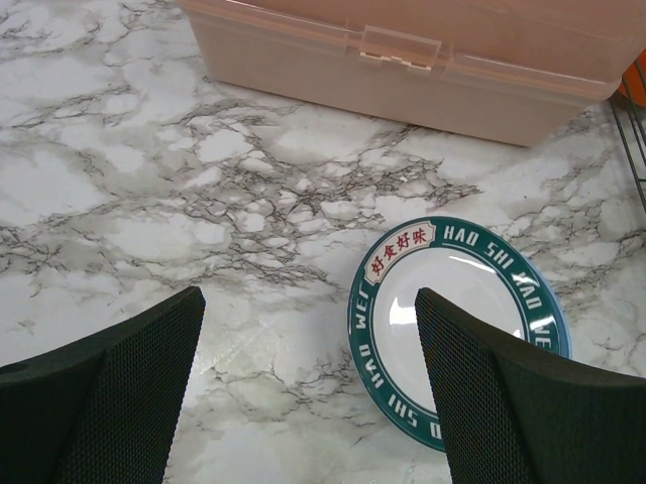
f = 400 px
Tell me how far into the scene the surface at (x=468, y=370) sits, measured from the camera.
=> Roughly 0.095 m
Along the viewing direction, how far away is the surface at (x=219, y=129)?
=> Roughly 0.439 m
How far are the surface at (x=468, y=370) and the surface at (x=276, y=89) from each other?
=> Roughly 0.419 m
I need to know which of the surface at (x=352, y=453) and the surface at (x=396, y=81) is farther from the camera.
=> The surface at (x=396, y=81)
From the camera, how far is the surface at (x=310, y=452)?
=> Roughly 0.334 m
